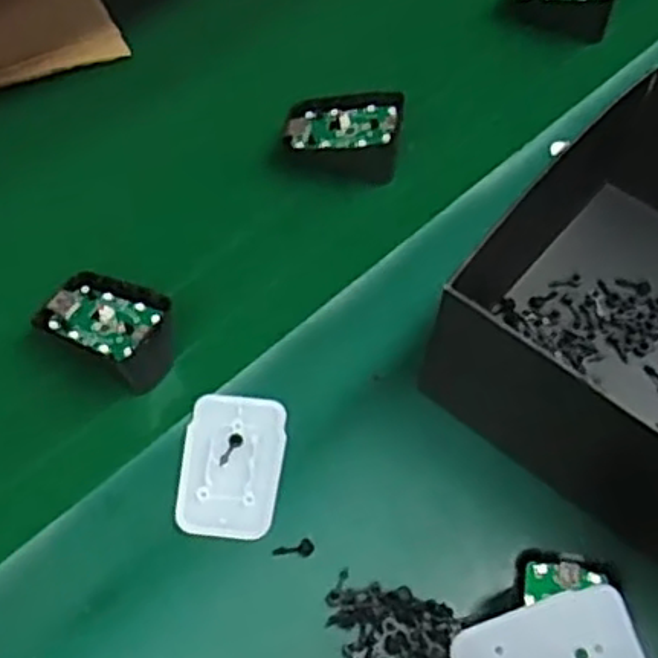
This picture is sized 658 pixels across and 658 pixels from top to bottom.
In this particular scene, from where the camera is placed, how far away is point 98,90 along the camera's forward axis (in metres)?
0.547

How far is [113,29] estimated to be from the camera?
57.4cm

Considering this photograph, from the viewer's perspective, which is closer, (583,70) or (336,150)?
(336,150)

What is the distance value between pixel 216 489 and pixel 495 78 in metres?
0.327

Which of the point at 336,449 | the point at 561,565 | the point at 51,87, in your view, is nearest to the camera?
the point at 561,565

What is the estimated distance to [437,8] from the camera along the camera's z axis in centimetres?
59.5

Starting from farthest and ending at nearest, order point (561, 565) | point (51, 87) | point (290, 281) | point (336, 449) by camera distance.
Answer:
1. point (51, 87)
2. point (290, 281)
3. point (336, 449)
4. point (561, 565)

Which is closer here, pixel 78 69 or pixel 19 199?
pixel 19 199

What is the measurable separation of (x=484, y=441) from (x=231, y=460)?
117mm

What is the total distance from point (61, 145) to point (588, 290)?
1.009 feet

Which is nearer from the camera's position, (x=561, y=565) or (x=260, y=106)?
(x=561, y=565)

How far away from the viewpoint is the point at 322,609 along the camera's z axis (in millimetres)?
377

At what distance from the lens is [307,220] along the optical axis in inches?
19.72

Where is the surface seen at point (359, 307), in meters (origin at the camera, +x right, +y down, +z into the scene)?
(0.015, -0.011, 0.454)

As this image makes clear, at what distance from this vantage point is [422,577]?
1.266ft

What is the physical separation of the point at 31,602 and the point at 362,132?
29.8 centimetres

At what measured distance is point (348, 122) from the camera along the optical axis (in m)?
0.512

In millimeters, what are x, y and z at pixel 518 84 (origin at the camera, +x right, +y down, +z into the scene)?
(119, -154, 570)

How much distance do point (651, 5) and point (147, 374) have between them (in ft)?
1.431

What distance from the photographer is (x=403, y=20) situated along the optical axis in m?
0.585

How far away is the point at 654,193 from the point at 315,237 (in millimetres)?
187

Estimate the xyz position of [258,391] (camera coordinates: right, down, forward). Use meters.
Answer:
(-0.034, 0.030, 0.432)

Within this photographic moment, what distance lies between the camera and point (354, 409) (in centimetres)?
42.6
